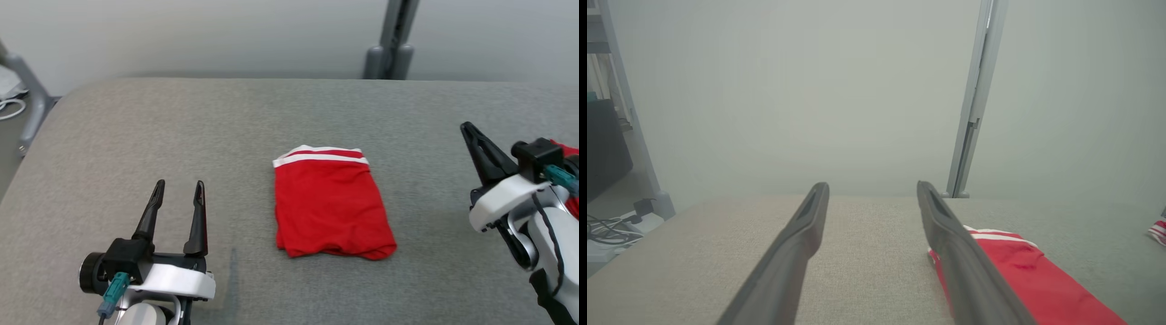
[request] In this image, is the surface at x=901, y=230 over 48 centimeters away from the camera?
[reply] No.
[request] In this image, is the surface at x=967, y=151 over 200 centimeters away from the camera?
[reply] No.
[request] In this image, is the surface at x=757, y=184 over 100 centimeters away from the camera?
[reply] No.
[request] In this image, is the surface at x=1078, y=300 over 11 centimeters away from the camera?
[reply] Yes.
